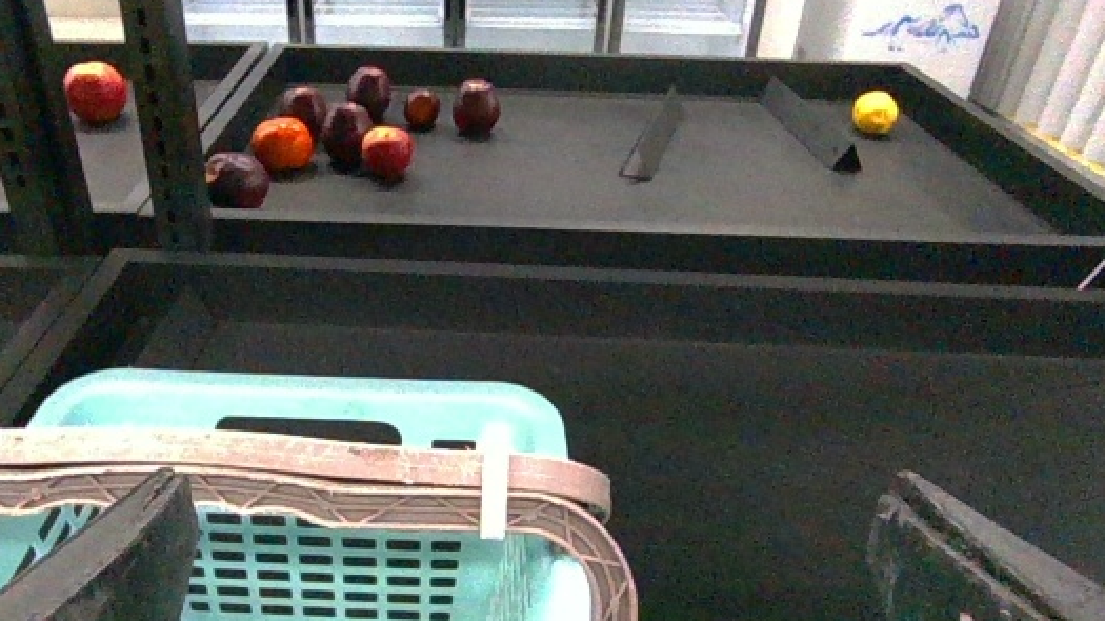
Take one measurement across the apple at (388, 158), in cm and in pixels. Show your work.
True size ≈ 7.4 cm
Edges: (388, 127), (388, 179)
Size in pixels = 179 - 127 = 52 px
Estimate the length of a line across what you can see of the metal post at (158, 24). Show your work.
True size ≈ 5.3 cm
Edges: (126, 30), (184, 21)
Size in pixels = sqrt((184 - 126)^2 + (30 - 21)^2) = 59 px
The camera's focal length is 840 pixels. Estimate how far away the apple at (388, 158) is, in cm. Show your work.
Distance = focal length * true size / size in pixels = 840 * 7.4 / 52 = 119.5 cm
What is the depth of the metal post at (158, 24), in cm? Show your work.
Distance = focal length * true size / size in pixels = 840 * 5.3 / 59 = 75.5 cm
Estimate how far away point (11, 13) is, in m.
0.775
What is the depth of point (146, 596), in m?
0.086
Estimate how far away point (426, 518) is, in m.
0.280
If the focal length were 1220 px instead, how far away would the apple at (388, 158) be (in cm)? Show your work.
Distance = focal length * true size / size in pixels = 1220 * 7.4 / 52 = 173.6 cm
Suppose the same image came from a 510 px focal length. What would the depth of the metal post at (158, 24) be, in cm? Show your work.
Distance = focal length * true size / size in pixels = 510 * 5.3 / 59 = 45.8 cm
